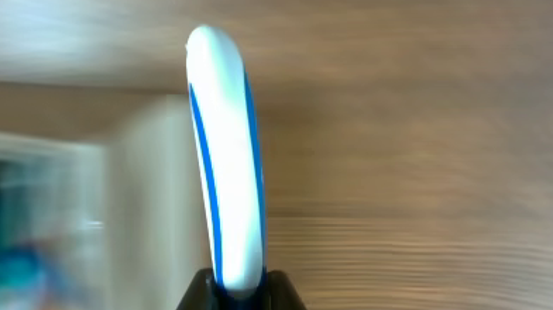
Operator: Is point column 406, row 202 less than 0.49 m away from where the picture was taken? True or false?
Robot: True.
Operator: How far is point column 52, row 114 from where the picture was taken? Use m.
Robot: 0.239 m.
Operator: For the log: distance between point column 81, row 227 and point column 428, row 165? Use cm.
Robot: 18.8 cm.
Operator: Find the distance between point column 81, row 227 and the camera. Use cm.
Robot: 25.5 cm.
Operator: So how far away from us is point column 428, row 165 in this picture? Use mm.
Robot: 217 mm.
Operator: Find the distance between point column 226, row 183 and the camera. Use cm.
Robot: 7.2 cm.
